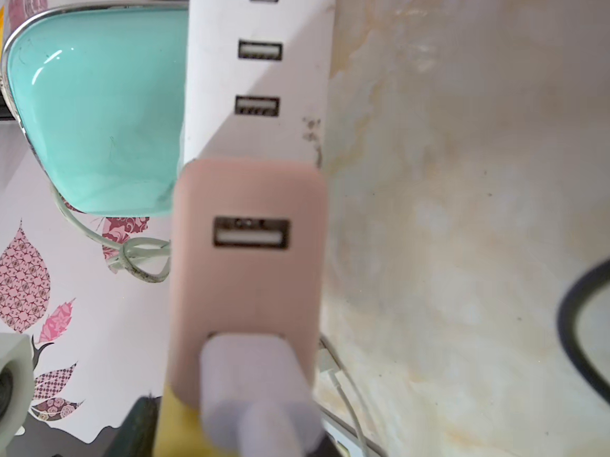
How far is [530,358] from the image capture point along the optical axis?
0.138 metres

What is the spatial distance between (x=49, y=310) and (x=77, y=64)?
1.660 ft

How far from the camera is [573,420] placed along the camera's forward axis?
130 mm

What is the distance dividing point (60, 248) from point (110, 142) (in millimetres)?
419

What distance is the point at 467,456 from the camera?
165 millimetres

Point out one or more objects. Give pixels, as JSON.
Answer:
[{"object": "pink charger block", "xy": [247, 261]}]

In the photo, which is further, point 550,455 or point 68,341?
point 68,341

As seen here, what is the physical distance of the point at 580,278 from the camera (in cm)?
12.4

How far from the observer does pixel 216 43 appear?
88mm

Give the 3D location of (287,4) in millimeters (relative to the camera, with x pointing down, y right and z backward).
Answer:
(-55, -5, -92)

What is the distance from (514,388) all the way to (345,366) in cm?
10.9

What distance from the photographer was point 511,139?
0.134 meters

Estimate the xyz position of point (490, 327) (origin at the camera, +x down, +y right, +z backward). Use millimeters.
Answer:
(33, 63, -149)

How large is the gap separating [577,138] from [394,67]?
0.253ft

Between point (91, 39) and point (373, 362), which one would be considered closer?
point (91, 39)

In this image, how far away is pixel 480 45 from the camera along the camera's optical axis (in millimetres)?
138

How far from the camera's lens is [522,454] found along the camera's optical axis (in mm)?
145

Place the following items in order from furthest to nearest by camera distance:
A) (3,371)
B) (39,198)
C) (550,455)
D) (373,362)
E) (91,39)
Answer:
1. (39,198)
2. (373,362)
3. (91,39)
4. (550,455)
5. (3,371)
